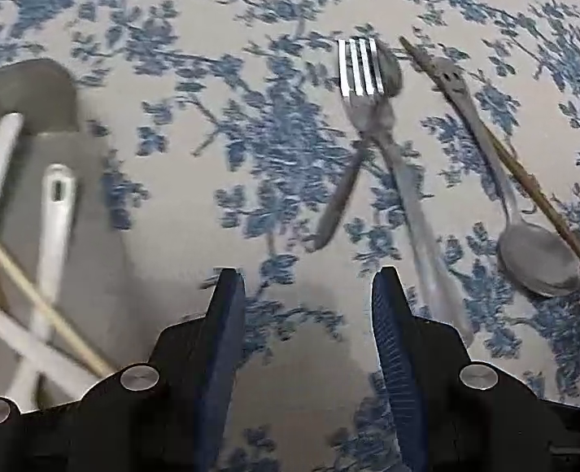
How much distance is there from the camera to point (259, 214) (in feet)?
0.79

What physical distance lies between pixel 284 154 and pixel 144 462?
0.20 meters

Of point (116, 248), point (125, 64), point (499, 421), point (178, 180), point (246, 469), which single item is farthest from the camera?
point (125, 64)

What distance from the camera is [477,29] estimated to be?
0.32 meters

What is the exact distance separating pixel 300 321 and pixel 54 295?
113mm

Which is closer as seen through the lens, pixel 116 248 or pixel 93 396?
pixel 93 396

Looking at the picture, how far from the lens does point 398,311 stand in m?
0.11

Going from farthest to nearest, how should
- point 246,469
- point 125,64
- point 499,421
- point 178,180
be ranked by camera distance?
point 125,64, point 178,180, point 246,469, point 499,421

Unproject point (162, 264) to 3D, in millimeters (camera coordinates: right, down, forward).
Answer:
(-59, 14, 227)

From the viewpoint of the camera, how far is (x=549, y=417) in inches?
2.82

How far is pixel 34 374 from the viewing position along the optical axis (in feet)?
0.61

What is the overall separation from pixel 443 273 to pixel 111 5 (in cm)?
26.7

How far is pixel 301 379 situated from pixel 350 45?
20.2cm

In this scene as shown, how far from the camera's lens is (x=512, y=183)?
264 millimetres

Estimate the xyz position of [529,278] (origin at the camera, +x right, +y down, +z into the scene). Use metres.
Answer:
(0.121, 0.025, 0.235)

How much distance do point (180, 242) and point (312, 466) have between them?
11.7 cm

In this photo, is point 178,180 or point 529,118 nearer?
point 178,180

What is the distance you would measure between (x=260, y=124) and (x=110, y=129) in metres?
0.08

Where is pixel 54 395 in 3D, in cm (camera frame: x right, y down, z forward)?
(-10.0, 7.2, 19.2)

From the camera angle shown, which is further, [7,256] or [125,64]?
[125,64]

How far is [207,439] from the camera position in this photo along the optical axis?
0.08 m

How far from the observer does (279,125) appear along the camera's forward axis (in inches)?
10.45

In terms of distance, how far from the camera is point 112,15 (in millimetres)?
291
